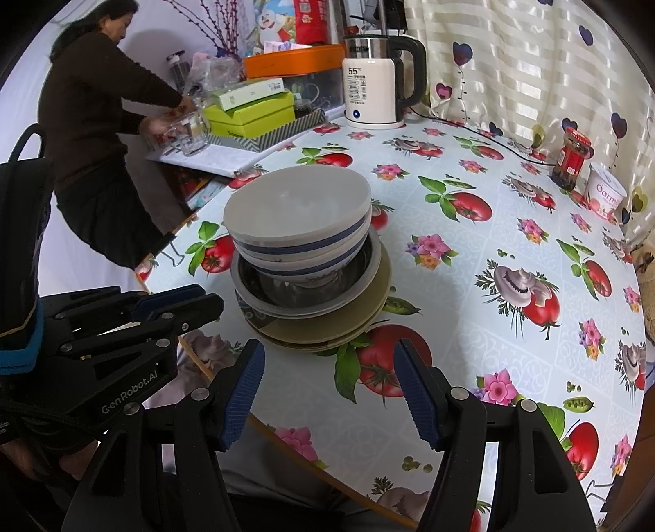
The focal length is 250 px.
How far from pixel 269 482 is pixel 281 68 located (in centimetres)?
83.8

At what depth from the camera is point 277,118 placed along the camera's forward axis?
0.507m

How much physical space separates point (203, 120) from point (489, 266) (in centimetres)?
85.0

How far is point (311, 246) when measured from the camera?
0.149 m

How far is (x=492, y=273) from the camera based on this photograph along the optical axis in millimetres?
240

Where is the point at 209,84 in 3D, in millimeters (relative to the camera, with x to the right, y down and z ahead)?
(-404, -668, 605)

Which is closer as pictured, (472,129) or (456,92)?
(456,92)

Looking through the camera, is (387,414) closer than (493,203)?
Yes

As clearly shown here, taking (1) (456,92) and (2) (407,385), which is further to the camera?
(1) (456,92)

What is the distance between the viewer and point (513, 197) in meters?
0.317

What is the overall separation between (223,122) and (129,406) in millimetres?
674

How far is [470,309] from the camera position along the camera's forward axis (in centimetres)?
22.0

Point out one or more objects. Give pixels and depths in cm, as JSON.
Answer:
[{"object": "white bowl", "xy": [295, 205], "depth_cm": 20.4}, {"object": "steel bowl", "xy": [266, 287], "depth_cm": 20.8}]

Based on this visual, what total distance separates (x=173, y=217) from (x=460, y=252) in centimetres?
117.8

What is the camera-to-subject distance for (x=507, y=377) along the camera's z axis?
0.174 meters

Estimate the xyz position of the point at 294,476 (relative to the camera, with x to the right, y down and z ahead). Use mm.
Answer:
(-33, 202, 197)

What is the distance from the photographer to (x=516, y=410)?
0.199 feet

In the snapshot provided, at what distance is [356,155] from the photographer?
1.384ft
